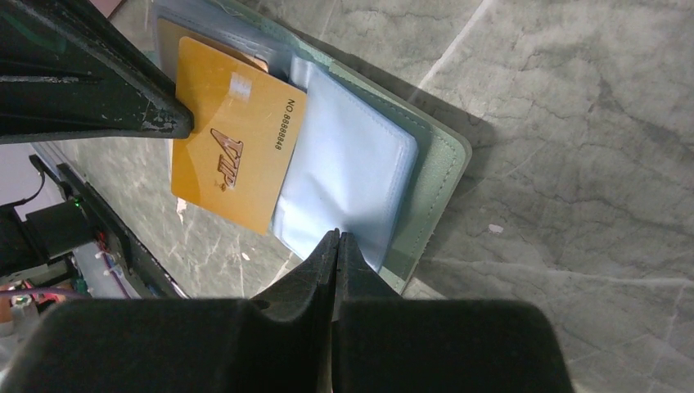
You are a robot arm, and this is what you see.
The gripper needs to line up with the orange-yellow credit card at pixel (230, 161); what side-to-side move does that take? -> Approximately 5.0 centimeters left.
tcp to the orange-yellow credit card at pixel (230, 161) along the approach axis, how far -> Approximately 3.3 centimeters.
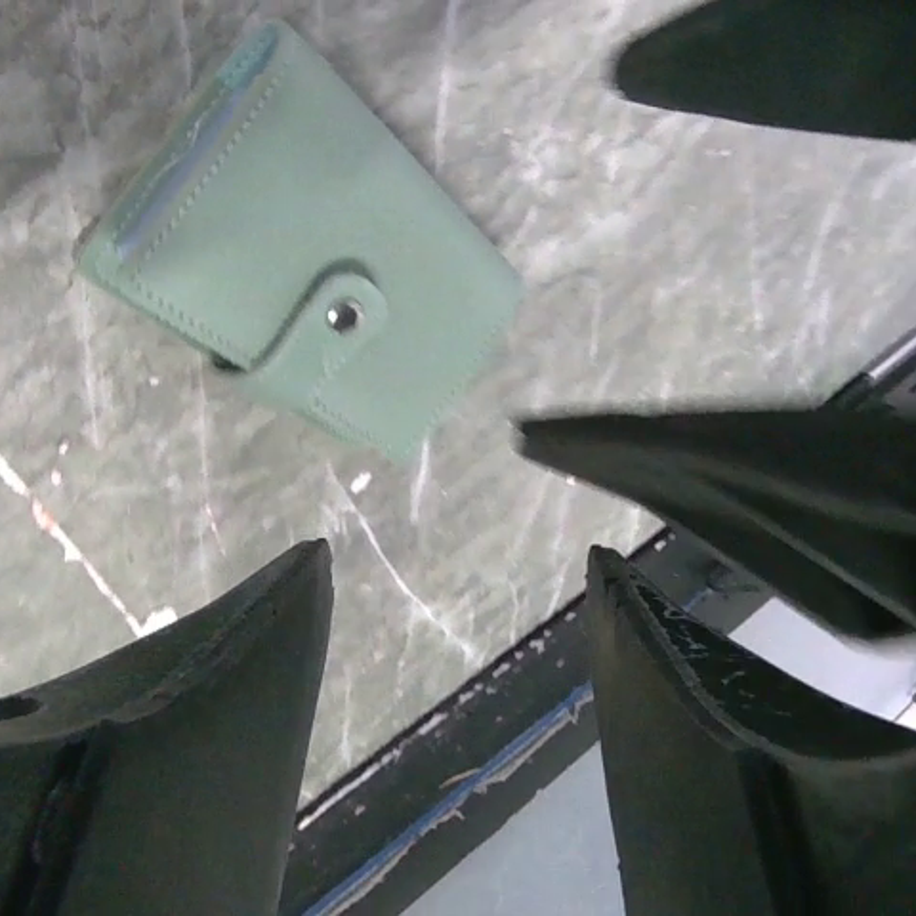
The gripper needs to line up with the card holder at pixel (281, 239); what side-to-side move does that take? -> Approximately 4.7 centimeters left.
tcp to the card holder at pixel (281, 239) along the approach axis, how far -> Approximately 9.1 centimeters.
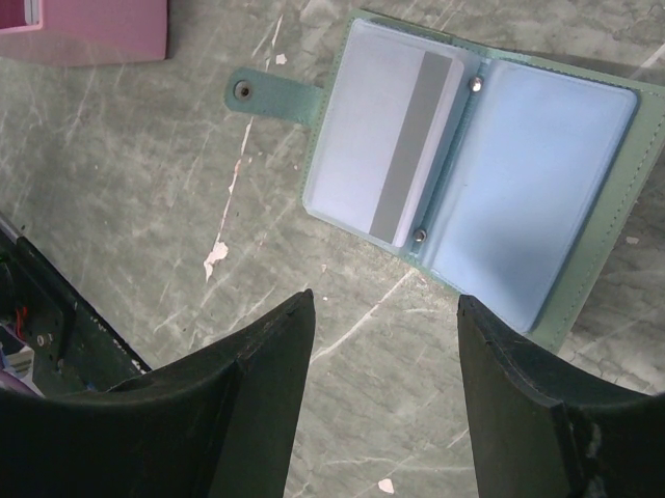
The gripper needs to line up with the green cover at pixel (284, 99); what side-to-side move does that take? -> Approximately 5.4 centimeters left.
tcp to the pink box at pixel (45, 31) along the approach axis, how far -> Approximately 15.9 centimeters.
